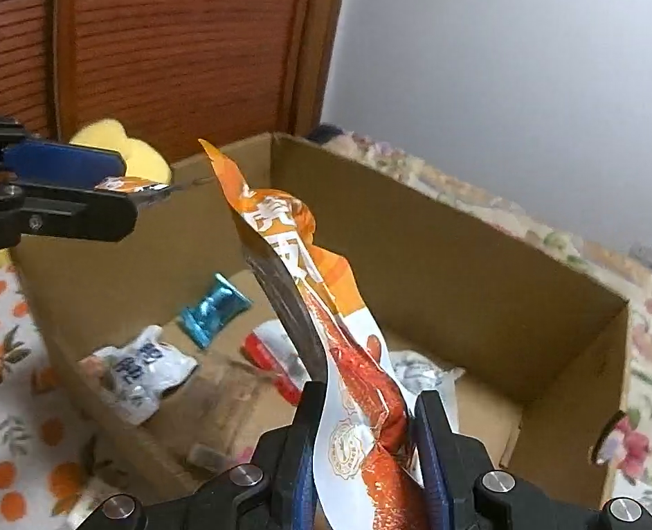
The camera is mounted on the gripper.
<question>Looking at this photo, is the spot at <520, 296> or the spot at <465, 97> farther from where the picture was taken?</question>
<answer>The spot at <465, 97></answer>
<question>Looking at this photo, is the spot at <116, 81> or the spot at <324, 405> farther from where the picture was taken?</question>
<answer>The spot at <116, 81></answer>
<question>Looking at this photo, is the spot at <496, 13> or the spot at <194, 225> farther from where the picture was taken?</question>
<answer>The spot at <496, 13></answer>
<question>Depth estimate for the spot at <84, 208>, please.</question>
<answer>12.9 cm</answer>
